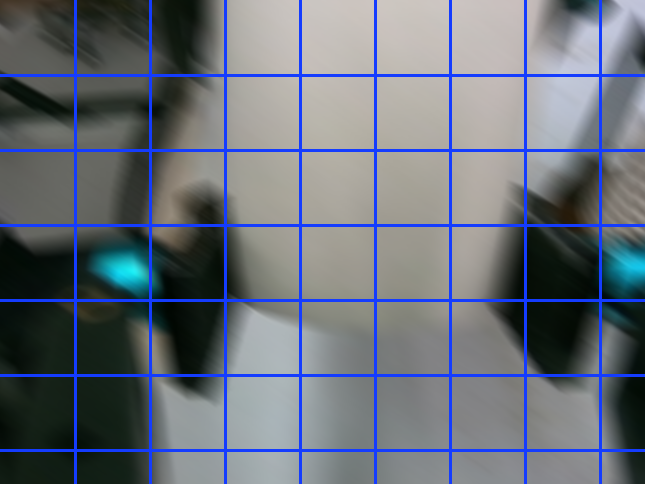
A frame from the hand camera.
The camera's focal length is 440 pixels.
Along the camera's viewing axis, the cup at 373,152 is seven centimetres out.
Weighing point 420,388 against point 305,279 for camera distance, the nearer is point 305,279.
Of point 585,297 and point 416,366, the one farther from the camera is point 416,366.
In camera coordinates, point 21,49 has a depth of one hundred eighty centimetres.
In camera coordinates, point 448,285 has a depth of eight centimetres.
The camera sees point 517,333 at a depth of nine centimetres.
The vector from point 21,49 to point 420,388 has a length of two hundred twenty-four centimetres.
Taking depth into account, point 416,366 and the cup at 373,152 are thirteen centimetres apart.
